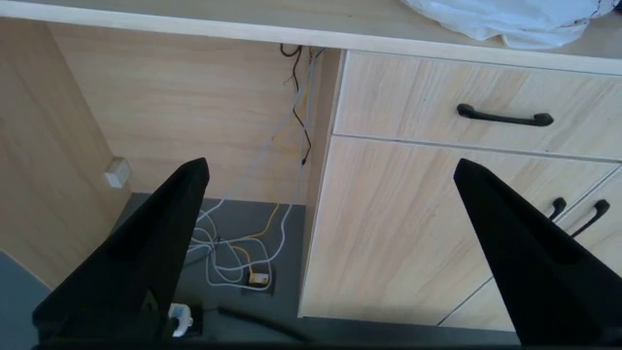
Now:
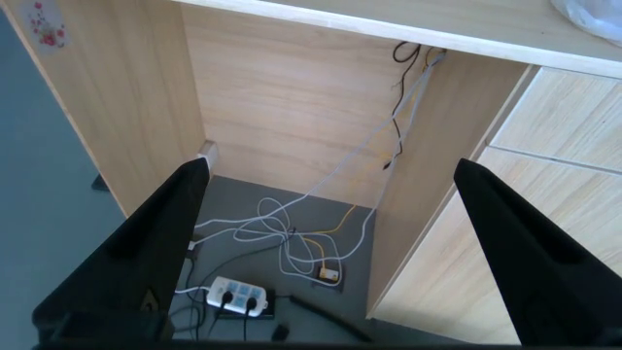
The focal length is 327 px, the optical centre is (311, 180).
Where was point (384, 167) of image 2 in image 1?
[302, 163]
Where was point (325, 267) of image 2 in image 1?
[253, 272]
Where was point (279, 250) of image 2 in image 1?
[205, 261]
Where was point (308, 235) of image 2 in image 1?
[235, 242]
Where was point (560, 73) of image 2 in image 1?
[366, 55]
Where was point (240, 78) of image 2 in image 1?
[132, 88]
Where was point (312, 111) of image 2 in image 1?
[216, 115]
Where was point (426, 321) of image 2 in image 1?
[352, 311]
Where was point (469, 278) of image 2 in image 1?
[373, 264]
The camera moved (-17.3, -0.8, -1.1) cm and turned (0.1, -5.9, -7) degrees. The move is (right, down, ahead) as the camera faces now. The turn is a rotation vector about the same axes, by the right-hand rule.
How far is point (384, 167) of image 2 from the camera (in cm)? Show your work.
Same point in image 1: (302, 163)
Lens distortion: small
Without the rotation = (302, 163) rotated by (-0.1, 5.9, 7) degrees = (338, 165)
Disparity in x = 338 − 384 = -46 px
Pixels from centre = 338 − 311 = 27 px
Depth = (focal length × move right − pixels from centre × move ahead) ÷ disparity = (327 × (-17.3) − 27 × (-1.1)) ÷ (-46) = (-5657.1 − (-29.7)) ÷ (-46) = -5627.4 ÷ (-46) = 122.3 cm
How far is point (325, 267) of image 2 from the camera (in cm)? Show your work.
Same point in image 1: (253, 272)
Lens distortion: small
Without the rotation = (253, 272) rotated by (-0.1, 5.9, 7) degrees = (277, 266)
Disparity in x = 277 − 325 = -48 px
Pixels from centre = 277 − 311 = -34 px
Depth = (focal length × move right − pixels from centre × move ahead) ÷ disparity = (327 × (-17.3) − (-34) × (-1.1)) ÷ (-48) = (-5657.1 − 37.4) ÷ (-48) = -5694.5 ÷ (-48) = 118.6 cm
